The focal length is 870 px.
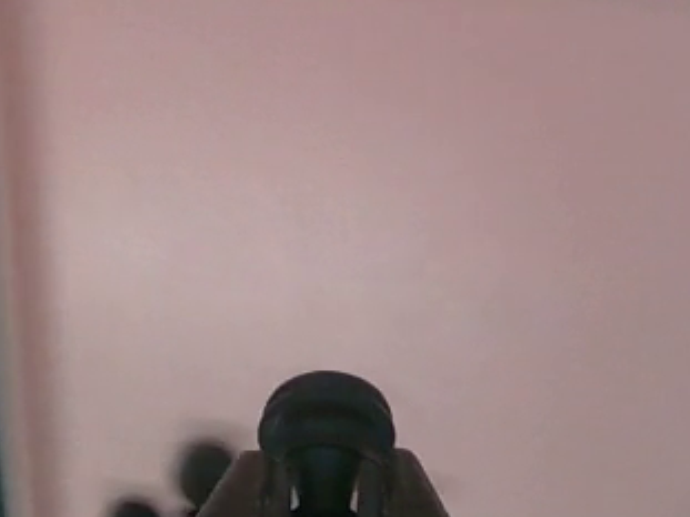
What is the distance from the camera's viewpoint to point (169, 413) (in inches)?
7.76

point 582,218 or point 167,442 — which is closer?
point 582,218

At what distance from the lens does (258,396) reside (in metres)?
0.193

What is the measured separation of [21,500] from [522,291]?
0.396ft

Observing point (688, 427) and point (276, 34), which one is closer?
point (276, 34)

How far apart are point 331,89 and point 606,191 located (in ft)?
0.182

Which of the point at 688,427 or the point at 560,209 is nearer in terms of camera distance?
the point at 560,209

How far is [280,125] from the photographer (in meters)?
0.163

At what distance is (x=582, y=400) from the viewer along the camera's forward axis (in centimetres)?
18.8

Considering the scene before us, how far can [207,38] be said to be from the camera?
15.6 centimetres

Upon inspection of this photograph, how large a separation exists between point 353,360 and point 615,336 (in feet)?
0.177

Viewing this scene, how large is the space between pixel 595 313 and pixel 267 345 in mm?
68

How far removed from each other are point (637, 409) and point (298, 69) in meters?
0.101

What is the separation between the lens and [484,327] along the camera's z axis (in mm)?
181

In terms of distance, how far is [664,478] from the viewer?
0.196 meters

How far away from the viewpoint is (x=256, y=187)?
0.555 ft

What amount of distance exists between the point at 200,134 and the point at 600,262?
0.082 m

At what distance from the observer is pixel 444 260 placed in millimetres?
174

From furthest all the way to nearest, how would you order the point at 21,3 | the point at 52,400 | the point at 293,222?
the point at 52,400 > the point at 293,222 > the point at 21,3

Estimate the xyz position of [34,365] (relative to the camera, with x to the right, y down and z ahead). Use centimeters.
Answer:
(-6.7, 2.3, 18.7)

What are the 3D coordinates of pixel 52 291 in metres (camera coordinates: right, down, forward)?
(-0.061, 0.007, 0.181)

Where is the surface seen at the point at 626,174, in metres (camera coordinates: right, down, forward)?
(0.053, -0.016, 0.163)

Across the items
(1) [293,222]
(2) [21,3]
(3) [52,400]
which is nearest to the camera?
(2) [21,3]
